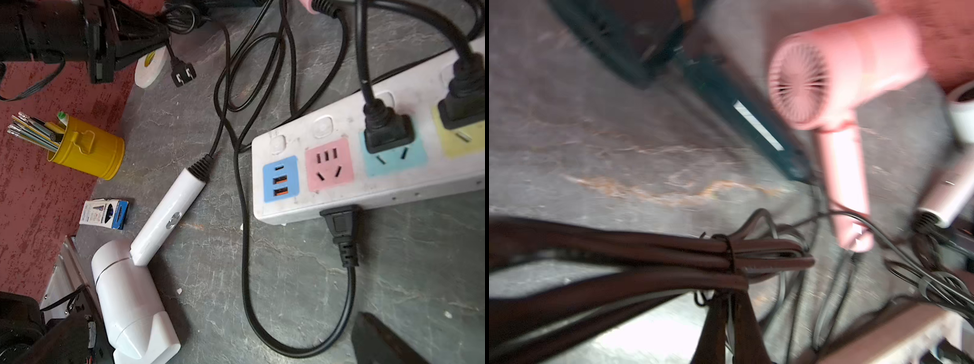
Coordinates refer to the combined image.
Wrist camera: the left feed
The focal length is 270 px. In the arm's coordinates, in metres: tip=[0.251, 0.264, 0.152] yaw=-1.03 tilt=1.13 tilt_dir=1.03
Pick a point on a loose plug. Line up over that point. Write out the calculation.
Loose plug: at (340, 227)
Where the gripper would land: (364, 328)
Error right in the picture ~ 0.005 m (measured parallel to the ground, though from here the point appears left of the landing spot)
Error up in the picture ~ 0.061 m
Picture right, in the arm's axes = (cos(yaw), sin(yaw)) = (cos(-1.03), sin(-1.03)) = (0.515, -0.857)
Picture up, in the arm's axes = (-sin(yaw), cos(yaw)) = (0.857, 0.515)
Move = error right * picture right + error up * picture up = 0.005 * (0.515, -0.857) + 0.061 * (0.857, 0.515) = (0.055, 0.027) m
Goal = tip + move = (0.251, 0.264) + (0.055, 0.027) = (0.306, 0.291) m
Length of the move = sqrt(0.055**2 + 0.027**2) = 0.061 m
Lined up to begin with (within 0.02 m)? 0.061 >= 0.02, so no
